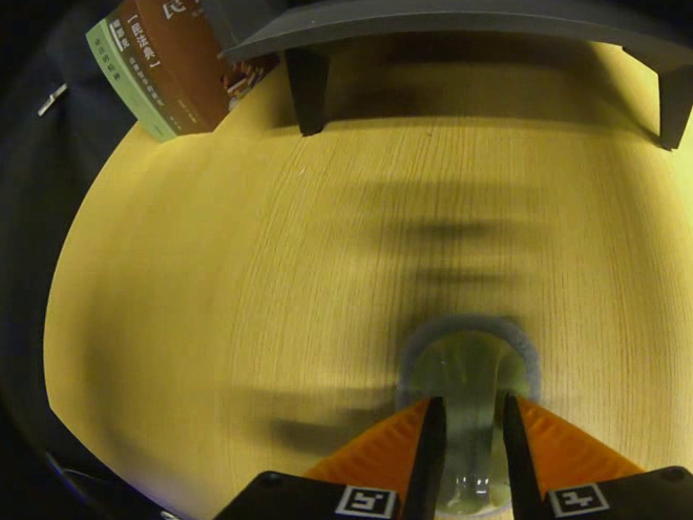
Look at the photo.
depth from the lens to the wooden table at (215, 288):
24.7cm
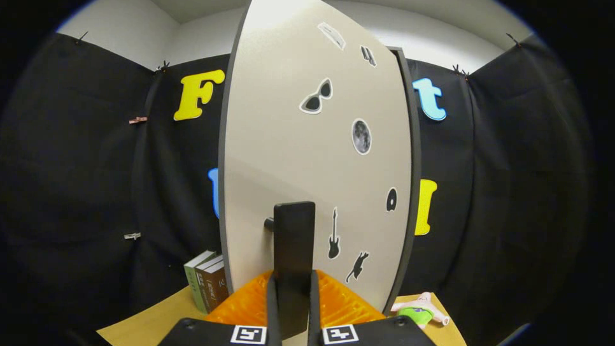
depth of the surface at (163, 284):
80.3cm
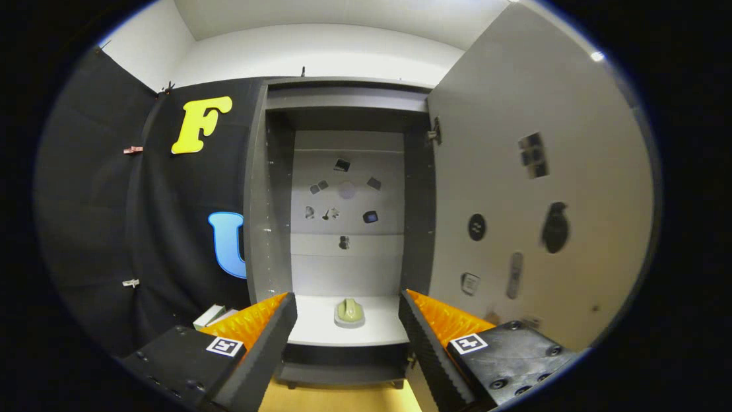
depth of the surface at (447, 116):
33.0cm
